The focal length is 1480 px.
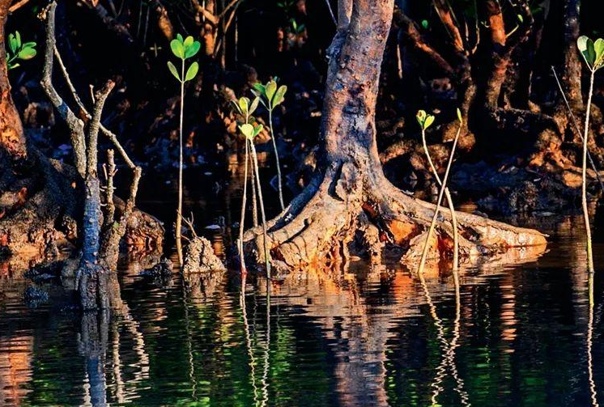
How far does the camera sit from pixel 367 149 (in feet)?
46.4

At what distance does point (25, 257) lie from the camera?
14.6m

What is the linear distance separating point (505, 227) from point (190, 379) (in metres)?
6.39

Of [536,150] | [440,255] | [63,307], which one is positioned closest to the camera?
[63,307]

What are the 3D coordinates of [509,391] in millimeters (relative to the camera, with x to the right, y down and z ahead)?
(1105, 999, 7855)

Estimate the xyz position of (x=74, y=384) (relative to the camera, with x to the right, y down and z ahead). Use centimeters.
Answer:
(-129, 103, 845)

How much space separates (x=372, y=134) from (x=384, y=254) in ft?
4.03

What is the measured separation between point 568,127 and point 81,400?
14.9 metres

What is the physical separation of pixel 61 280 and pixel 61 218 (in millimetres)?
2537

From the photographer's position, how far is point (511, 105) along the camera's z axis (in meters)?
23.0

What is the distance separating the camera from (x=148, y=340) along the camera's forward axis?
9.77 m

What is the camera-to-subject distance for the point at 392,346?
9.22 metres

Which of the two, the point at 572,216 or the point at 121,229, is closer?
the point at 121,229

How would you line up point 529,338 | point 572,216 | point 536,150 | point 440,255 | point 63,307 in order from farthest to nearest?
1. point 536,150
2. point 572,216
3. point 440,255
4. point 63,307
5. point 529,338

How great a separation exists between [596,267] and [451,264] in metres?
1.49

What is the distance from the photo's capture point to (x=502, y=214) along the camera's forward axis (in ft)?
57.6

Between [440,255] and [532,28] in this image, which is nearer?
[440,255]

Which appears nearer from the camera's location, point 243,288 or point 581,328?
point 581,328

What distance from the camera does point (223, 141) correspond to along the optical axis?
28.8 m

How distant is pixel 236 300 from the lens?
37.5 feet

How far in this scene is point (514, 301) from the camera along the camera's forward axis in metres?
10.8

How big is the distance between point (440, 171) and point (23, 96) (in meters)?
11.5

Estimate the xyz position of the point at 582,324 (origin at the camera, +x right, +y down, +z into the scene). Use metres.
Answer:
(1.85, 0.80, 9.71)
